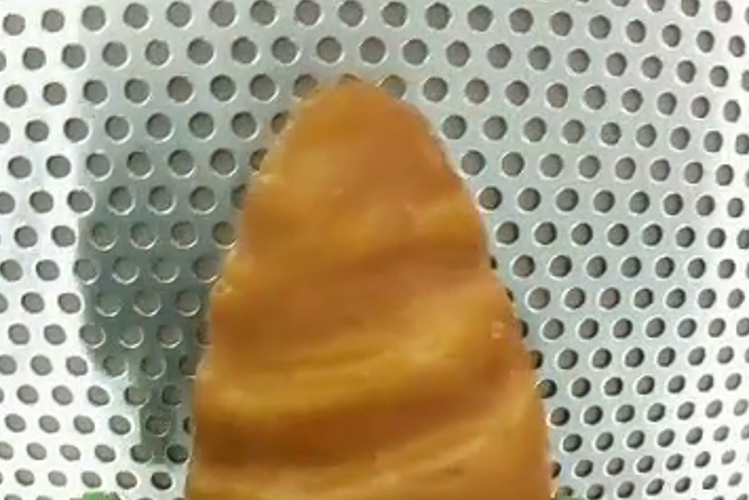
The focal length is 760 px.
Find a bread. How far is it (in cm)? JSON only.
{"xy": [370, 477], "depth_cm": 11.7}
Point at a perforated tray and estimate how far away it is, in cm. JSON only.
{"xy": [24, 17], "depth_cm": 13.2}
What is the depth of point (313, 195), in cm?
11.8
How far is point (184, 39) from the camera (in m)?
0.135
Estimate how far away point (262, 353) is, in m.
0.121
